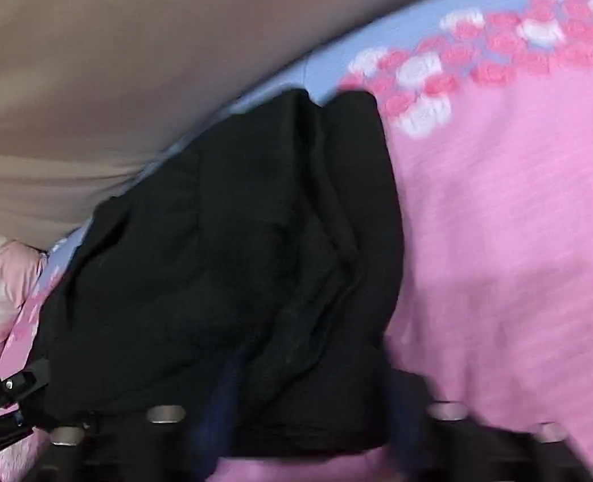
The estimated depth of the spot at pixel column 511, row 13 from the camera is 19.5 cm.
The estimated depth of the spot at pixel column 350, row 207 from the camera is 15.2 cm.
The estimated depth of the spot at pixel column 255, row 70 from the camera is 33.5 cm.
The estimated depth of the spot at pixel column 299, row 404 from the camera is 11.4 cm.
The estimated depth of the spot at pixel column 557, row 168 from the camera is 12.1 cm.
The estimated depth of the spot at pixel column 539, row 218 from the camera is 11.6 cm.
